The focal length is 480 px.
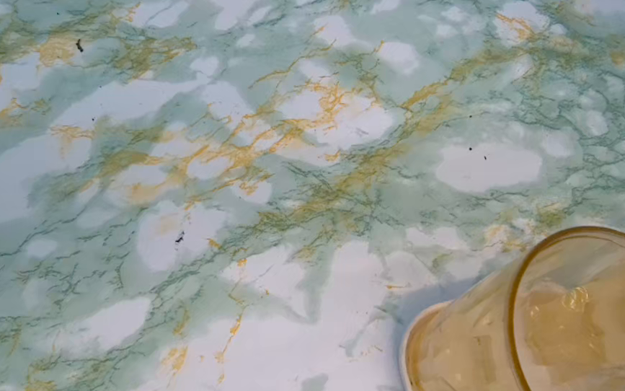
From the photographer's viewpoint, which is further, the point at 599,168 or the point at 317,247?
the point at 599,168

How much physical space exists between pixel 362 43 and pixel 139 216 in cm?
21.1

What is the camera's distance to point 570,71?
41.3 cm

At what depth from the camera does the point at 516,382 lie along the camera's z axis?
0.552 feet

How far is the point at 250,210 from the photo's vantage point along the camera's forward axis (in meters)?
0.33

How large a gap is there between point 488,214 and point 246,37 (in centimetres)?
21.8

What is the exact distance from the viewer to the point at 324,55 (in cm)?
38.3

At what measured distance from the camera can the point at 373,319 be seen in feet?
1.03

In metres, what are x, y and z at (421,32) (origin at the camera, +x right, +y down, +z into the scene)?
(0.087, -0.122, 0.405)

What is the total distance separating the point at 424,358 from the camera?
26.6cm

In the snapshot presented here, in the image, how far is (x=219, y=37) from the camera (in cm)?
37.5

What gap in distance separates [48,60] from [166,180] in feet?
0.40

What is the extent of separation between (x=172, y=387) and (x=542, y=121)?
32.5 cm

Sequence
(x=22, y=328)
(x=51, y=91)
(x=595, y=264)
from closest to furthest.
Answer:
(x=595, y=264) < (x=22, y=328) < (x=51, y=91)

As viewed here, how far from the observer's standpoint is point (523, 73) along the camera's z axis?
0.41 meters

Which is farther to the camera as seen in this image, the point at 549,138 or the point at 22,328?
the point at 549,138

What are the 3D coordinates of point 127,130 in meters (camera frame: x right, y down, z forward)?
(-0.128, -0.042, 0.336)

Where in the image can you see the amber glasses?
[605,350]
